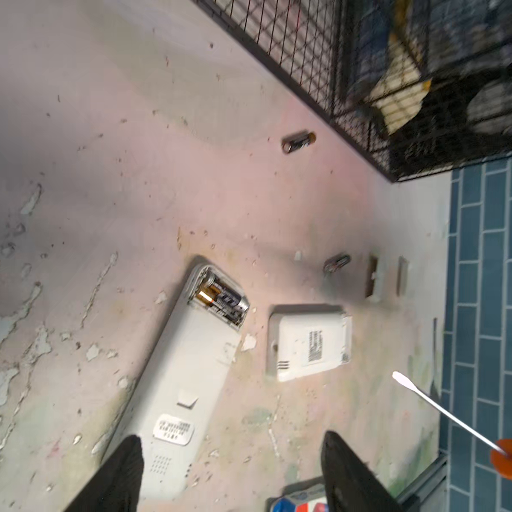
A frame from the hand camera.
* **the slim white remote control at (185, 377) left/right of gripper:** Left
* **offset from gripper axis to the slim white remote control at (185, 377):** Left: 2.5 cm / down: 4.4 cm
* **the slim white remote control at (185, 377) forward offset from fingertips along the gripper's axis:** 7.4 cm
